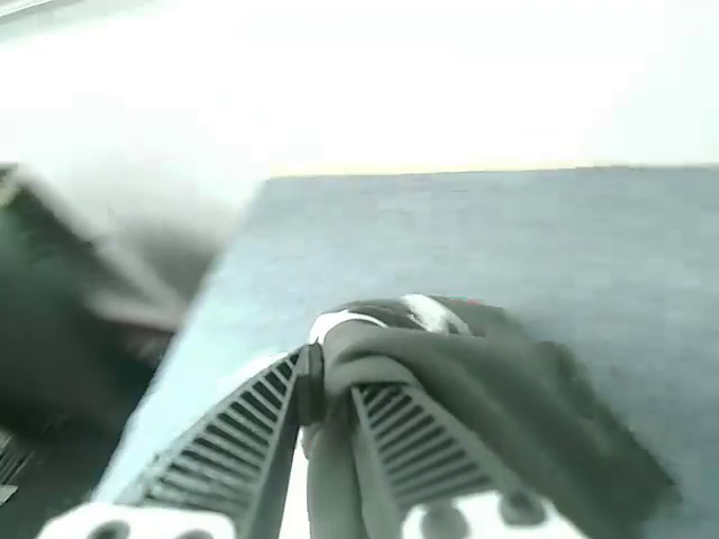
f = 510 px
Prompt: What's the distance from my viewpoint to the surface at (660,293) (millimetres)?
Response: approx. 366 mm

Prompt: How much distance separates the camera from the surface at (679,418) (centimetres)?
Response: approx. 31.8 cm

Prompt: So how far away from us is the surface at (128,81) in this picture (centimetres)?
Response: approx. 59.8 cm

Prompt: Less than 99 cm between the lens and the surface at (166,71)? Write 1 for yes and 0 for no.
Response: 1

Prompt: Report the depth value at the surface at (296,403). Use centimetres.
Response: approx. 11.4 cm

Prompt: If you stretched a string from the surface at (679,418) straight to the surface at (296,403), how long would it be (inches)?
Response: approx. 11.9 in

